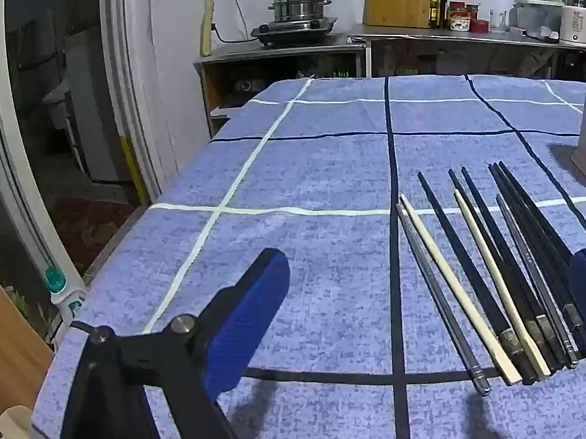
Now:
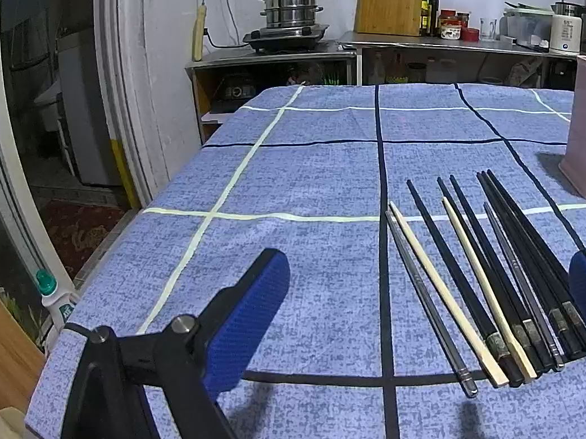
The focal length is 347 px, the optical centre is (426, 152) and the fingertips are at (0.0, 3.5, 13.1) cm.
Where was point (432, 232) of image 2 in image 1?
[444, 225]
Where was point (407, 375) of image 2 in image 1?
[418, 373]
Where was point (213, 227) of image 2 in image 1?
[221, 221]
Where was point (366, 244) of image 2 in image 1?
[377, 238]
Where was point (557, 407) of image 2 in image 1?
[570, 405]
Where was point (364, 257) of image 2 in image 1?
[374, 251]
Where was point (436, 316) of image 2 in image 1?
[449, 312]
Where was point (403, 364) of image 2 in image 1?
[414, 361]
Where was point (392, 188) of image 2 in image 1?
[403, 181]
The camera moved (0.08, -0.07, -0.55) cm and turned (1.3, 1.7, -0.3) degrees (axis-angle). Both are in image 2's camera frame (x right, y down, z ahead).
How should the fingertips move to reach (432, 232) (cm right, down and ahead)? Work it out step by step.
Same point in image 1: (444, 225)
Lens distortion: small
Without the rotation = (444, 225) rotated by (-1.3, -1.7, 0.3) degrees = (433, 233)
Disparity in x = 433 - 432 = 1 px, too small to triangulate
Depth: about 28.0 cm
Right of the camera = (x - centre x) * depth / focal length = (432 - 426) * 28.0 / 347 = 0.5 cm
Down from the camera = (y - centre y) * depth / focal length = (232 - 152) * 28.0 / 347 = 6.5 cm
From the fingertips = (right, down, depth) - fingertips = (0.5, 6.5, 28.0) - (0.0, 3.5, 13.1) = (0.5, 3.0, 14.9) cm
Would the fingertips close on that exact spot? no
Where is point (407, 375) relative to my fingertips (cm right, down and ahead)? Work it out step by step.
Same point in image 1: (418, 373)
Lens distortion: too large to triangulate
Depth: about 16.0 cm
Right of the camera: about -1.1 cm
Down from the camera: about 12.2 cm
From the fingertips = (right, down, depth) - fingertips = (-1.1, 12.2, 16.0) - (0.0, 3.5, 13.1) = (-1.1, 8.7, 2.9) cm
Would the fingertips close on that exact spot? no
